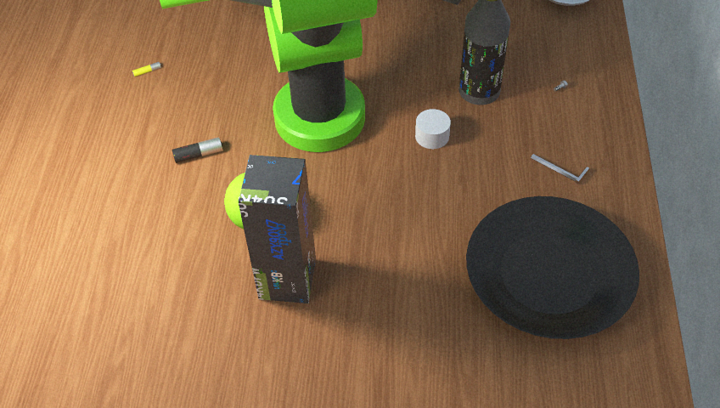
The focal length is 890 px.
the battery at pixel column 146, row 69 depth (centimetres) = 139
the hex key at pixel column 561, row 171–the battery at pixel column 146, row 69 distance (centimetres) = 66
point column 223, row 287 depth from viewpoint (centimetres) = 115
